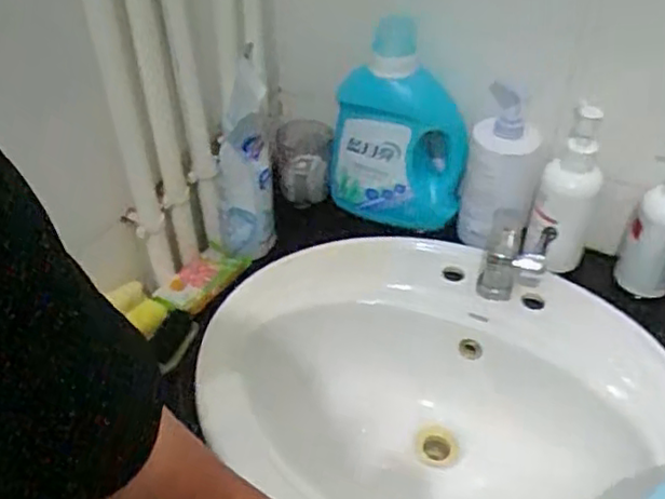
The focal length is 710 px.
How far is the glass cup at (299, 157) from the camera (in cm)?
100.9
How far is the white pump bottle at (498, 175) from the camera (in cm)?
89.2
